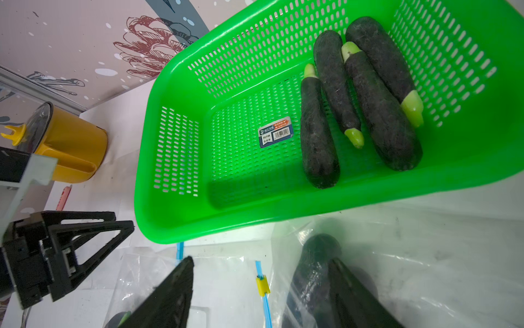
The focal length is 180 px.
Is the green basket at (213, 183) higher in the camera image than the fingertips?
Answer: yes
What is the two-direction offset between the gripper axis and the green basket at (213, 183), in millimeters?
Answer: 80 millimetres left, 80 millimetres down
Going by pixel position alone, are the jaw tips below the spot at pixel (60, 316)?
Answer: no
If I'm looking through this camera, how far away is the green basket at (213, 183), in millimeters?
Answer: 307 millimetres
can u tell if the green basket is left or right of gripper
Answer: left
